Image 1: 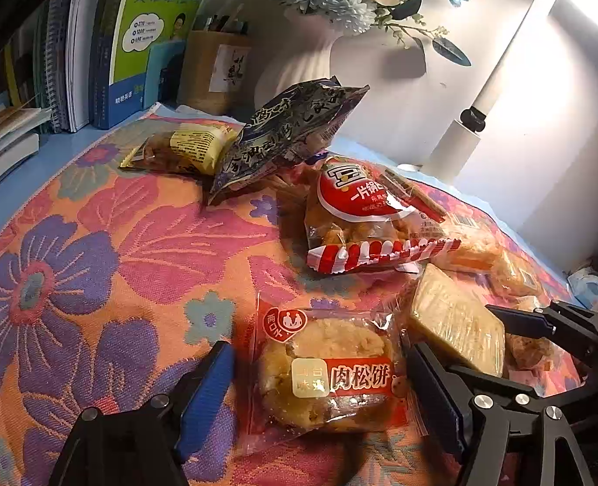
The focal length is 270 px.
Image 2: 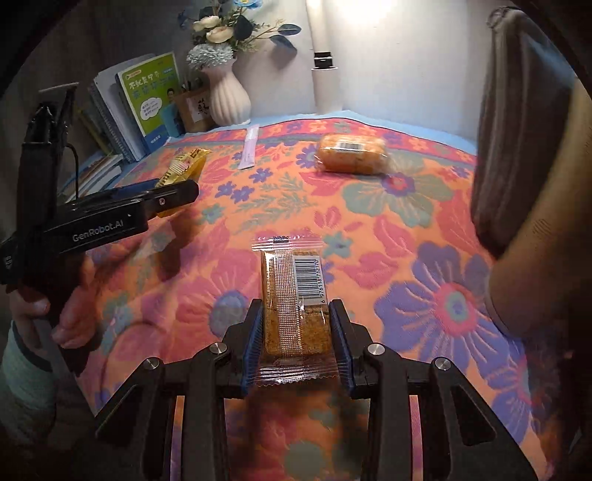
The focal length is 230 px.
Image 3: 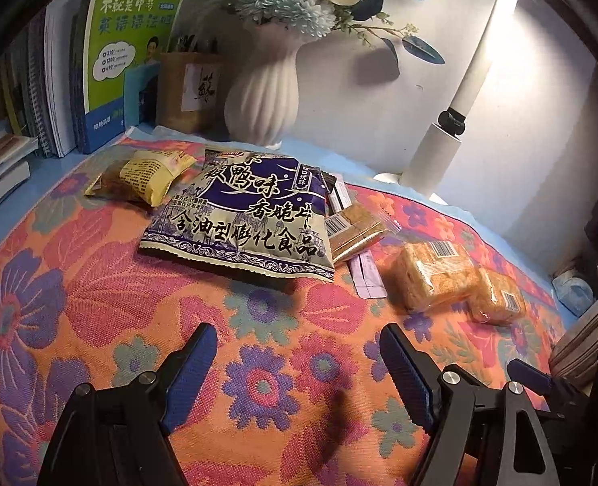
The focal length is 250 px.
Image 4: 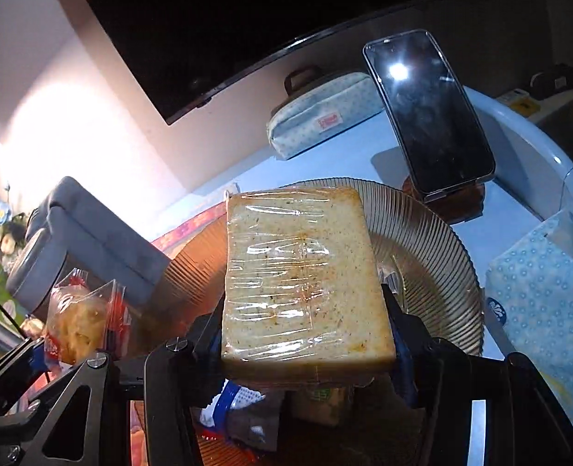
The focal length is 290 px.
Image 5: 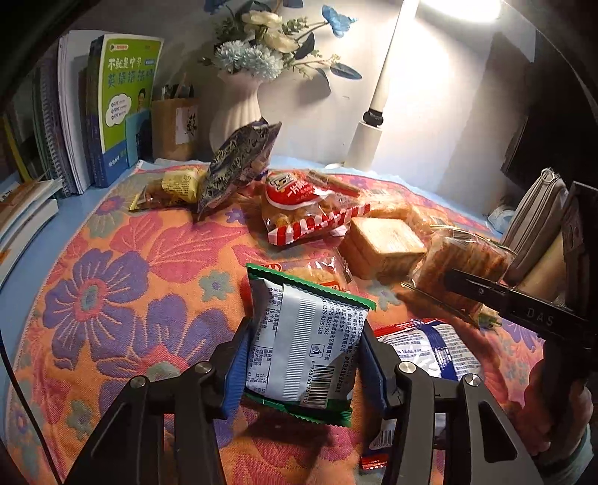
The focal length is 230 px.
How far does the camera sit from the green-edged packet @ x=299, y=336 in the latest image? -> About 0.097 meters
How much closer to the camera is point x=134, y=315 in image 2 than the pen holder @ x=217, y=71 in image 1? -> 0.131 meters
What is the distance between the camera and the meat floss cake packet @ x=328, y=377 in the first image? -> About 0.093 meters
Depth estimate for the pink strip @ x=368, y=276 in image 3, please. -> About 0.180 meters
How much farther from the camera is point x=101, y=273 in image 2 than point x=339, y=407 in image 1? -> 0.111 meters
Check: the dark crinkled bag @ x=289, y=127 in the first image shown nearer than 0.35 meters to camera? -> Yes
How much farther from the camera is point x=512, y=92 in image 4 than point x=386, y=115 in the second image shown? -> 0.136 meters
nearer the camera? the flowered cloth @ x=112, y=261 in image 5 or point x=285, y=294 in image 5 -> Point x=285, y=294 in image 5
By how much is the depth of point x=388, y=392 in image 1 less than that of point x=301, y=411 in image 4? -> 0.074 meters
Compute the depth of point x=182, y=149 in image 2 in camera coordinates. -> About 0.396 meters
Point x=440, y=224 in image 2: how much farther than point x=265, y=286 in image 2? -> About 0.053 meters
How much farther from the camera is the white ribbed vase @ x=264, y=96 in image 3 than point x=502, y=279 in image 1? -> 0.037 meters
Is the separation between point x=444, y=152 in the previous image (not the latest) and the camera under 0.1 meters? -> No
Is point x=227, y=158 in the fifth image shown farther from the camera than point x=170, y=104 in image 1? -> No
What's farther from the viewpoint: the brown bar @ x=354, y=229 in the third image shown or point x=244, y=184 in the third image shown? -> The brown bar @ x=354, y=229 in the third image shown
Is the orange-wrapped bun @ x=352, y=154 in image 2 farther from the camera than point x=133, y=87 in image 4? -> No
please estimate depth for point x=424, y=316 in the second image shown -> About 0.125 meters
